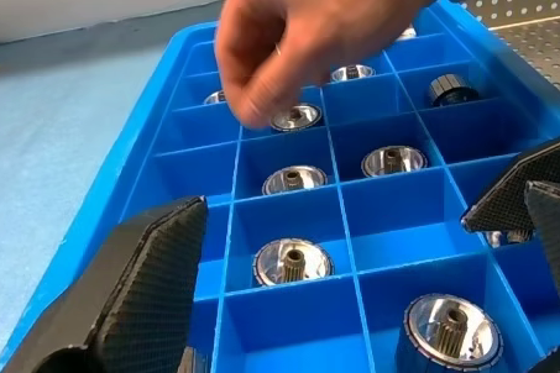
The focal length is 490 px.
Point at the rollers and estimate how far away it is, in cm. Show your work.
Location: (446, 327)
Endpoints: (398, 342), (502, 342)
Apparent span = 502 − 398 = 104 px
Actual span ≈ 3.5 cm
Depth = focal length × actual span ÷ apparent span = 490 × 3.5 ÷ 104 = 16.5 cm
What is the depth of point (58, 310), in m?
0.06
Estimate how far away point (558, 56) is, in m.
0.41
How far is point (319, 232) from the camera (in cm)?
23.6
